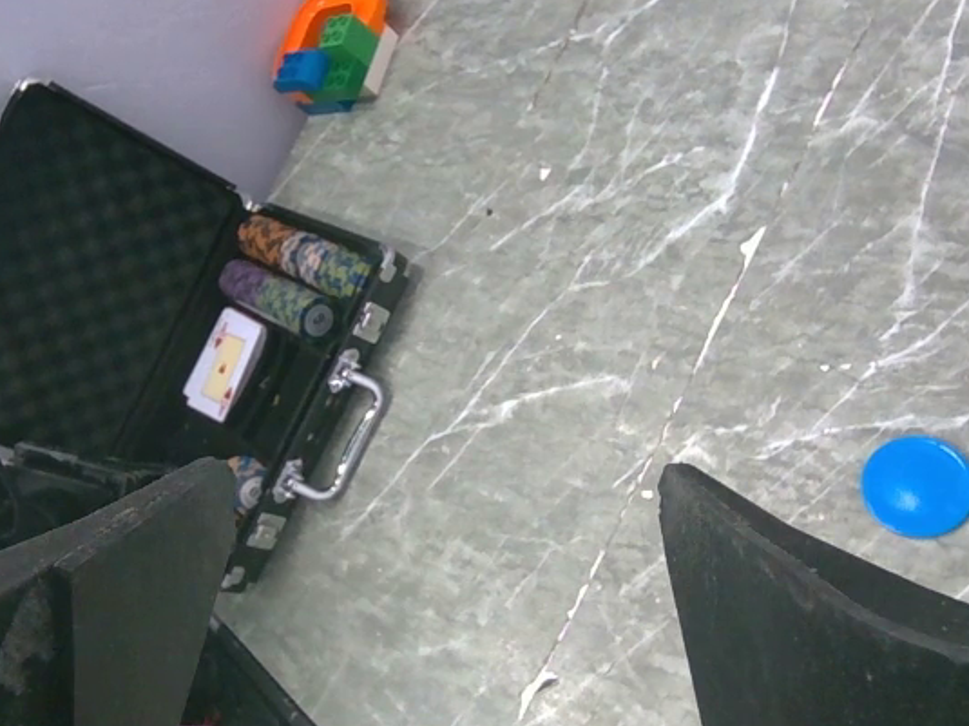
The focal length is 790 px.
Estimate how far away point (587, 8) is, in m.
0.62
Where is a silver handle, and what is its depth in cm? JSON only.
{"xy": [348, 379], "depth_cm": 60.3}
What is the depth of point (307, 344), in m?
0.65
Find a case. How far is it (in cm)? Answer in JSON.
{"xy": [44, 335], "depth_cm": 68.8}
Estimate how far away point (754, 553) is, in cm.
9.7
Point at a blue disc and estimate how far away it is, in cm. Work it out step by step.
Position in the image: (919, 487)
Opposite edges: (882, 523), (956, 449)
Apparent size = sqrt((956 - 882)**2 + (523 - 449)**2) = 105 px
True size ~ 5.0 cm
Distance = focal length * true size / apparent size = 790 * 5.0 / 105 = 37.6 cm
